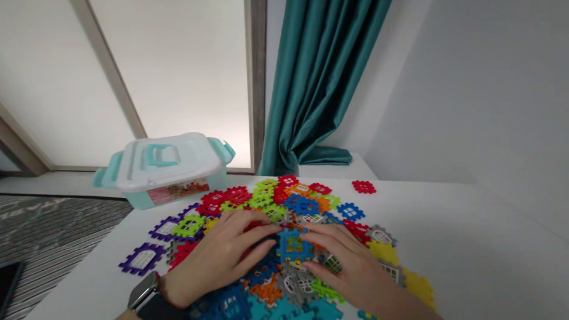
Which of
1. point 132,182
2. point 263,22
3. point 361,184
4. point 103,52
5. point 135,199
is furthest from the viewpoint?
point 103,52

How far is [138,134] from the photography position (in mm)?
1293

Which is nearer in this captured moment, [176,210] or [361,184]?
[176,210]

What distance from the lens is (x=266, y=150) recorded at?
1.082 meters

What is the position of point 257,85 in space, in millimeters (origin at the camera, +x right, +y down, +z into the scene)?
(-137, -505, 921)

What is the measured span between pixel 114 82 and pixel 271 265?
4.503 ft

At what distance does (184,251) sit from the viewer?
14.11 inches

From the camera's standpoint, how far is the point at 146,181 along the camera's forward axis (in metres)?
0.354

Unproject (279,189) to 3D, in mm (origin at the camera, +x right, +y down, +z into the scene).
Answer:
(-13, 99, 521)

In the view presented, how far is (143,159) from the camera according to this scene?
0.417 metres

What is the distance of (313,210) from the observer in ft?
1.415

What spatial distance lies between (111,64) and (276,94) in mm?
910

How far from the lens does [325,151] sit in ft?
3.922

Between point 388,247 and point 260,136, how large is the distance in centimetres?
92.7

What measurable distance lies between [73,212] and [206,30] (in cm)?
111.9

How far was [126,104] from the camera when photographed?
1116 millimetres

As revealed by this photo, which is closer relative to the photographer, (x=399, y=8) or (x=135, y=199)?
(x=135, y=199)

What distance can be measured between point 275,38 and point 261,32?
0.255ft

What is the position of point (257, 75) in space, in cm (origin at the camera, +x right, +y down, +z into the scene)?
(-13.2, -55.5, 87.6)

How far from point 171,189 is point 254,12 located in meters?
0.924

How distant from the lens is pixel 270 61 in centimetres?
84.0

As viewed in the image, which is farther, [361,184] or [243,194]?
[361,184]

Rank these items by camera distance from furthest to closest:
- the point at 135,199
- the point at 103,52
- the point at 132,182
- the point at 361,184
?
the point at 103,52, the point at 361,184, the point at 135,199, the point at 132,182
